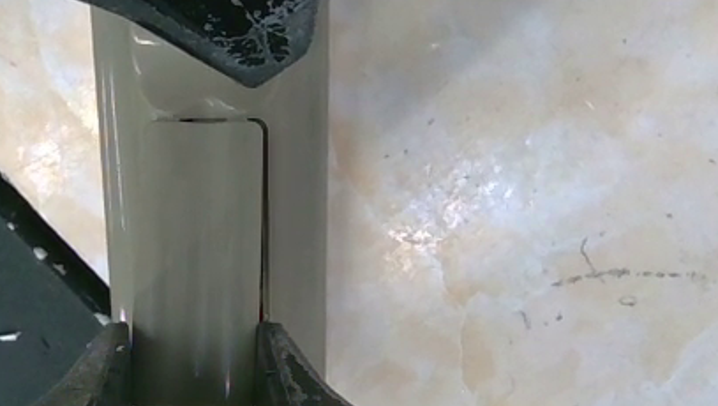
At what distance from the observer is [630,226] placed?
0.189 metres

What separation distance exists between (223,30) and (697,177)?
0.416ft

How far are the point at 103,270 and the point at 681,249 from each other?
0.137 metres

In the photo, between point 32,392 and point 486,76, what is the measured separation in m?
0.135

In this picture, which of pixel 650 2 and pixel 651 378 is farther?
pixel 651 378

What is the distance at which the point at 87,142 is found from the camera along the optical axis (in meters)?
0.172

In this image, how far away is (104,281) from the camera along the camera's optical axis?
0.180m

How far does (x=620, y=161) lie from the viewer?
185mm

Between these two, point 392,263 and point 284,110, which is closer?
point 284,110

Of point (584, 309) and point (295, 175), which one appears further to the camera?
point (584, 309)

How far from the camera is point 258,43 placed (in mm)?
108

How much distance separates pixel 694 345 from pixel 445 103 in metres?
0.085

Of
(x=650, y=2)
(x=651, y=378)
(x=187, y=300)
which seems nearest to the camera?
(x=187, y=300)

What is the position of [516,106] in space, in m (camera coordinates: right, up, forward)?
(0.034, 0.021, 0.180)

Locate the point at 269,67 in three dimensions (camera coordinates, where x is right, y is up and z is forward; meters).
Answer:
(-0.014, 0.020, 0.114)

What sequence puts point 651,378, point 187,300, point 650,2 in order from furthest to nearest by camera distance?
point 651,378
point 650,2
point 187,300

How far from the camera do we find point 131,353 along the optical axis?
124 millimetres

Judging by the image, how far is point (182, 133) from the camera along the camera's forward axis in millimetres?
147

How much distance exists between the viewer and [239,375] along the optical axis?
13.8 cm

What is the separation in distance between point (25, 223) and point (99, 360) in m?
0.079

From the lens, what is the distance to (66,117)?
17.1 cm

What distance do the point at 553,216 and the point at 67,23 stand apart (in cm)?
12.0

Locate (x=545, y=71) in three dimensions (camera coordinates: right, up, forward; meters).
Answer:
(0.040, 0.029, 0.179)
